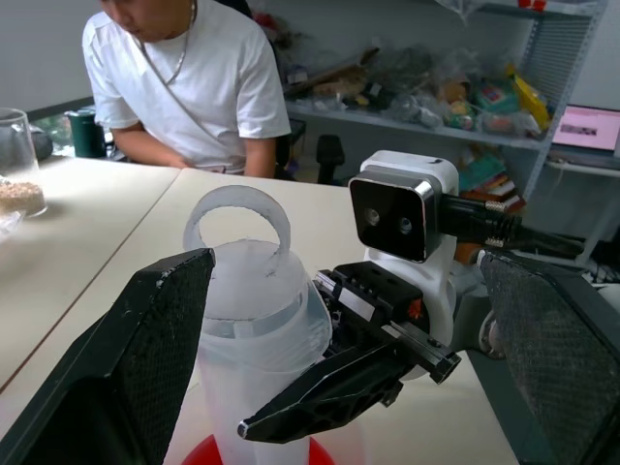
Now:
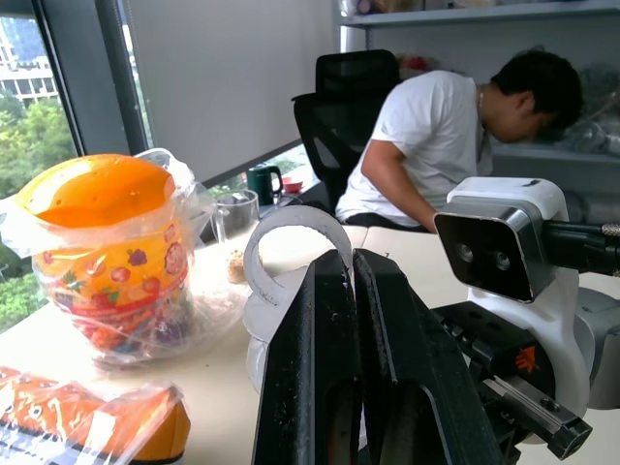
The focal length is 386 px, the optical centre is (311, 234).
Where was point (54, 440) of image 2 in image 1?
out of view
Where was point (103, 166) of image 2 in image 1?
out of view
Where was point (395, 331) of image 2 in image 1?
on the gripper
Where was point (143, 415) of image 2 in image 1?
out of view
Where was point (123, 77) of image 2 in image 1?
out of view
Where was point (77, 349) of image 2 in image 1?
out of view
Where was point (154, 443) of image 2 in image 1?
out of view
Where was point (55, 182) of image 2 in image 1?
out of view
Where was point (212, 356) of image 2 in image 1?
out of view
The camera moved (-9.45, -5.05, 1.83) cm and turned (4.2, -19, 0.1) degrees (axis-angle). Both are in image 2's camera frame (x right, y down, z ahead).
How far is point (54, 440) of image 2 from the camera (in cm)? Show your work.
Same point in image 1: out of view, so can't triangulate
Estimated depth ~ 25.3 cm
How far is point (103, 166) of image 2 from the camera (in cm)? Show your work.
Same point in image 1: out of view, so can't triangulate
Estimated depth ~ 36.6 cm
